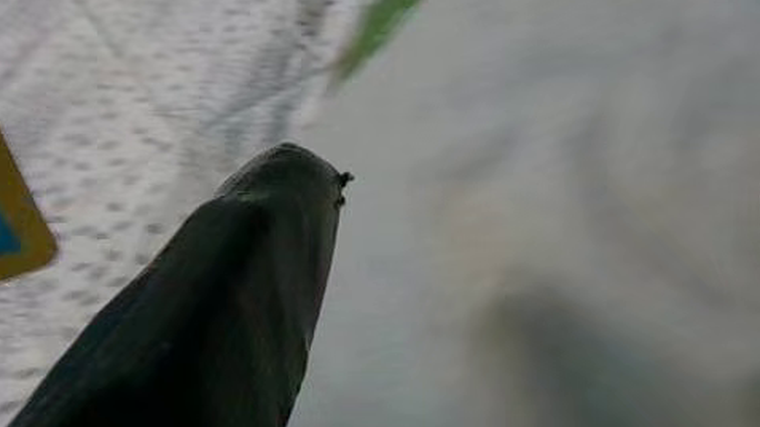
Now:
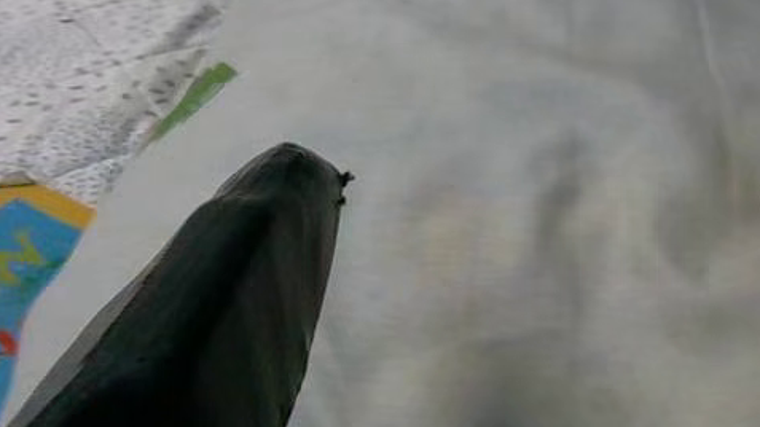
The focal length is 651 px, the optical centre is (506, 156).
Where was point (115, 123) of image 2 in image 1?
[272, 60]
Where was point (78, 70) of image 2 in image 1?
[228, 12]
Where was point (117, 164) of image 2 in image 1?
[282, 102]
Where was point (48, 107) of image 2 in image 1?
[210, 51]
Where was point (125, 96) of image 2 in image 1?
[275, 32]
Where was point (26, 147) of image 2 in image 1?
[200, 92]
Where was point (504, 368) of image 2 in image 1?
out of view
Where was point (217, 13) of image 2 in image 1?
out of view
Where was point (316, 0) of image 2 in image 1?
out of view
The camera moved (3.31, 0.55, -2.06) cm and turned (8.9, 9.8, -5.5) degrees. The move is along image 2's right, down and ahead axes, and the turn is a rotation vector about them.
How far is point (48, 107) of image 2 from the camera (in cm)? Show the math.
In image 1: (210, 51)
Lens distortion: small
With the camera's turn undone = (210, 51) rotated by (-8.9, -9.8, 5.5) degrees = (78, 112)
Parallax in x = 78 - 48 = 30 px
Pixels from centre = 78 - 506 = -428 px
Depth = (focal length * move right - pixels from centre * move ahead) / parallax = (651 * 3.31 - (-428) * (-2.06)) / 30 = (2154.81 - 881.68) / 30 = 1273.13 / 30 = 42.4 cm
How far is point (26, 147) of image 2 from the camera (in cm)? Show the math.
In image 1: (200, 92)
Lens distortion: small
With the camera's turn undone = (200, 92) rotated by (-8.9, -9.8, 5.5) degrees = (57, 155)
Parallax in x = 57 - 26 = 31 px
Pixels from centre = 57 - 506 = -449 px
Depth = (focal length * move right - pixels from centre * move ahead) / parallax = (651 * 3.31 - (-449) * (-2.06)) / 31 = (2154.81 - 924.94) / 31 = 1229.87 / 31 = 39.7 cm
